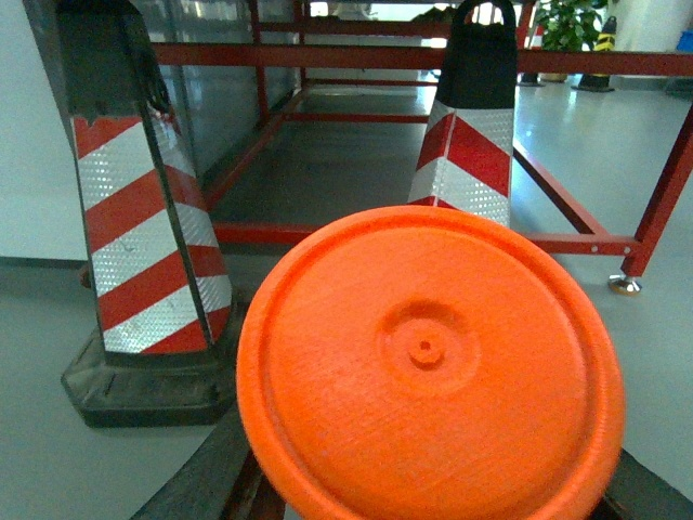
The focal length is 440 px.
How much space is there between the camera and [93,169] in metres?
0.639

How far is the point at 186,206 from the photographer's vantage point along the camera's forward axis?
2.368 feet

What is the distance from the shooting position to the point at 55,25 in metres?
0.569

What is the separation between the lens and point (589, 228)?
117.2 cm

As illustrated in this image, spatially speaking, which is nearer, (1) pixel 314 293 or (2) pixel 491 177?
(1) pixel 314 293

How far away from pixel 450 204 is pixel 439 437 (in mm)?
673

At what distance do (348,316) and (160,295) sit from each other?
74.2 centimetres

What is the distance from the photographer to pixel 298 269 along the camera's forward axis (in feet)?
0.216

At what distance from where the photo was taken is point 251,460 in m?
0.067

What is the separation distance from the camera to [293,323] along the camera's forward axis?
0.209ft

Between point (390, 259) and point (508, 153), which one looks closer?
point (390, 259)

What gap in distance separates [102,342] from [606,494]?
0.859 meters

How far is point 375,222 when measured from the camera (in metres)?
0.067

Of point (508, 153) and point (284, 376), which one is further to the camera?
point (508, 153)

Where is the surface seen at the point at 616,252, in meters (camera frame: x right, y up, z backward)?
(0.667, 0.043, -1.110)

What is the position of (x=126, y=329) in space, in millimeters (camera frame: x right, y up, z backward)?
(-396, -104, -752)

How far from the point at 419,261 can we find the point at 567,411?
30 millimetres
